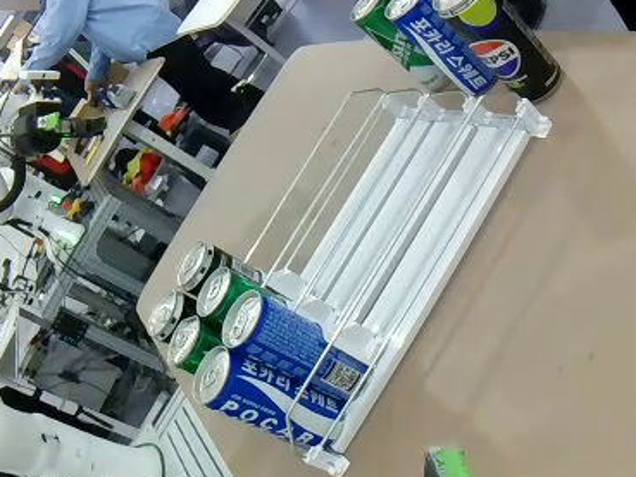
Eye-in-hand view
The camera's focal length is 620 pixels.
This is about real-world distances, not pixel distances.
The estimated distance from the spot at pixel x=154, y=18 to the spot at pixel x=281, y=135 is six feet.
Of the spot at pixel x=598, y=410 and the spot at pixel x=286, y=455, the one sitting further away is the spot at pixel x=286, y=455.
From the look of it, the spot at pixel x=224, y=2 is seven feet from the camera.
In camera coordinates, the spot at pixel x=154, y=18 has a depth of eight feet.
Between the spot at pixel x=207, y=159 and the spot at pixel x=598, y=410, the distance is ten feet.
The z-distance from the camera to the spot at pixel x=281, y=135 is three feet.
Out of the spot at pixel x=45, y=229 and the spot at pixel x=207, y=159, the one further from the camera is the spot at pixel x=207, y=159.
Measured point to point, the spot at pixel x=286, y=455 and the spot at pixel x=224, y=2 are six feet apart.
